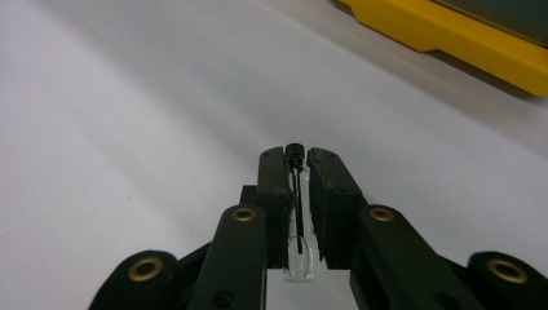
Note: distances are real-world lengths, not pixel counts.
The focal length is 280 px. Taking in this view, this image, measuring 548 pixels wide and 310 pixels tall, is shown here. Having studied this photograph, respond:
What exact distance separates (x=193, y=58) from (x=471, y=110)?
7.03 inches

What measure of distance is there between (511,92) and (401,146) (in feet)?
0.264

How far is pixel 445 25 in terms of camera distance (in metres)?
0.161

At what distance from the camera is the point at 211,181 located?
152mm

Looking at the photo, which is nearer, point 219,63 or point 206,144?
point 206,144

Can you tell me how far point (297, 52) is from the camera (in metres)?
0.191

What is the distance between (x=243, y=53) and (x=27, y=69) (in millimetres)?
152

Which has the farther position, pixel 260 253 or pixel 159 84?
pixel 159 84

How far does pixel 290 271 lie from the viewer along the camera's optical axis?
0.078 metres

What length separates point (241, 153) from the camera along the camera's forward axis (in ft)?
0.520

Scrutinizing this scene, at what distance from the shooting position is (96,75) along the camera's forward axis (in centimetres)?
19.0

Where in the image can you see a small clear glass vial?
(297, 249)

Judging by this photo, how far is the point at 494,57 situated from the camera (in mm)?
154

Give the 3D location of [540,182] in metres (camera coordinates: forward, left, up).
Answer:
(0.143, -0.137, -0.014)

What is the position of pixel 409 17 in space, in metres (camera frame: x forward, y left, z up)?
(0.171, -0.083, 0.084)

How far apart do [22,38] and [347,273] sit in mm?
276

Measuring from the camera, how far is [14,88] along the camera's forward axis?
18.8 cm
